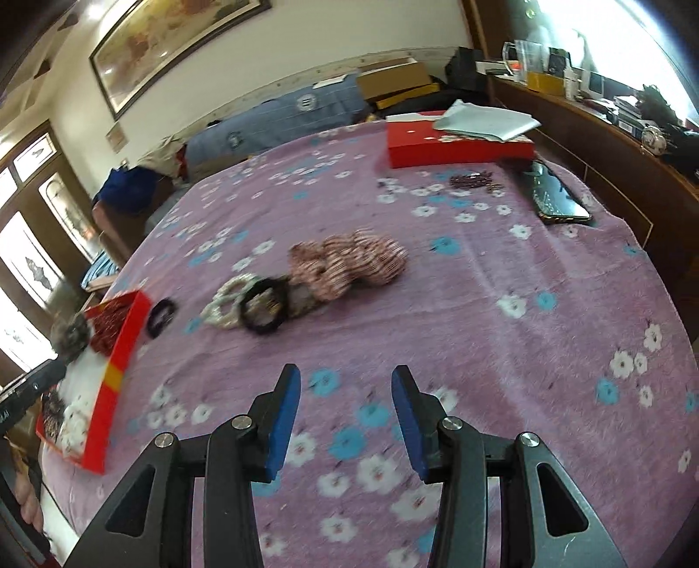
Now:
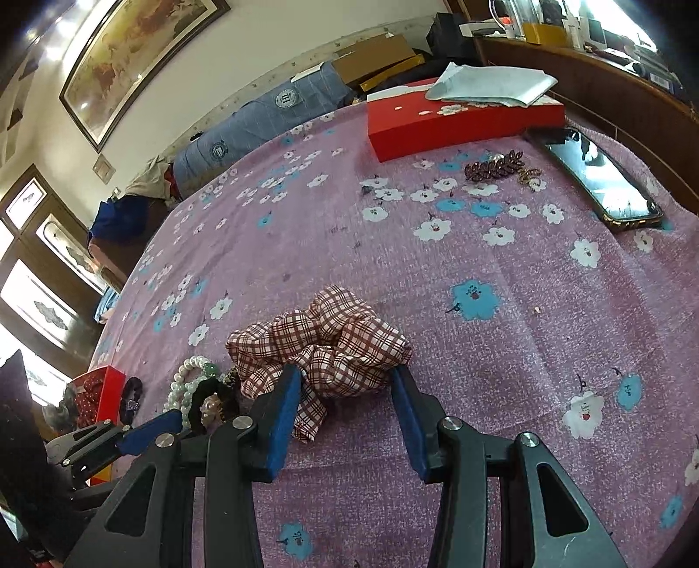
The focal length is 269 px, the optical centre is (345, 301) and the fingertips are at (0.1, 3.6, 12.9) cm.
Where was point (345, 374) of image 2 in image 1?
[372, 260]
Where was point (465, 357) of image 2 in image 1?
[438, 269]
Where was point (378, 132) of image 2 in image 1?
[394, 147]
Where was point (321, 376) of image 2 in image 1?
[359, 260]
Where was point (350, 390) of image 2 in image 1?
[372, 270]
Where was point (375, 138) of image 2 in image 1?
[391, 150]
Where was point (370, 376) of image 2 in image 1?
[385, 265]
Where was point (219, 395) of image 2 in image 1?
[273, 288]
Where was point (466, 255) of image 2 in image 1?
[443, 225]
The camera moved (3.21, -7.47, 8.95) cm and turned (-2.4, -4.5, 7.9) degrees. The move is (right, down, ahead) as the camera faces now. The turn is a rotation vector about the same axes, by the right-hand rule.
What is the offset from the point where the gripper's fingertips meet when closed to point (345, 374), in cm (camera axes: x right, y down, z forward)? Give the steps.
Match in image 1: (372, 260)
Lens distortion: small
With the camera's turn undone = (372, 260) rotated by (2.4, 4.5, -7.9) degrees = (387, 243)
Disparity in y = 243 − 374 = -131 px
Pixels from centre = 243 − 301 = -58 px
Depth = (focal length × move down − pixels from centre × move ahead) / disparity = (269 × (-7.47) − (-58) × 8.95) / (-131) = (-2009.43 − (-519.1)) / (-131) = -1490.33 / (-131) = 11.4 cm
Right of the camera = (x − centre x) × depth / focal length = (345 − 345) × 11.4 / 269 = 0.0 cm
Down from the camera = (y − centre y) × depth / focal length = (374 − 301) × 11.4 / 269 = 3.1 cm
Offset = (right, down, depth) − fingertips = (0.0, 3.1, 11.4) − (0.1, 3.6, 12.9) = (-0.1, -0.5, -1.5) cm
Would closing now pinch that exact spot? yes
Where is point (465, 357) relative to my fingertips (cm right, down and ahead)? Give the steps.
Match in image 1: (438, 269)
Lens distortion: small
With the camera's turn undone = (438, 269) rotated by (2.4, 4.5, -7.9) degrees = (457, 242)
Disparity in y = 242 − 357 = -115 px
Pixels from centre = 242 − 301 = -59 px
Depth = (focal length × move down − pixels from centre × move ahead) / disparity = (269 × (-7.47) − (-59) × 8.95) / (-115) = (-2009.43 − (-528.05)) / (-115) = -1481.38 / (-115) = 12.9 cm
Right of the camera ≈ 6.3 cm
Down from the camera ≈ 2.9 cm
Offset = (right, down, depth) − fingertips = (6.3, 2.9, 12.9) − (0.1, 3.6, 12.9) = (6.2, -0.7, 0.0) cm
Would closing now pinch that exact spot? no
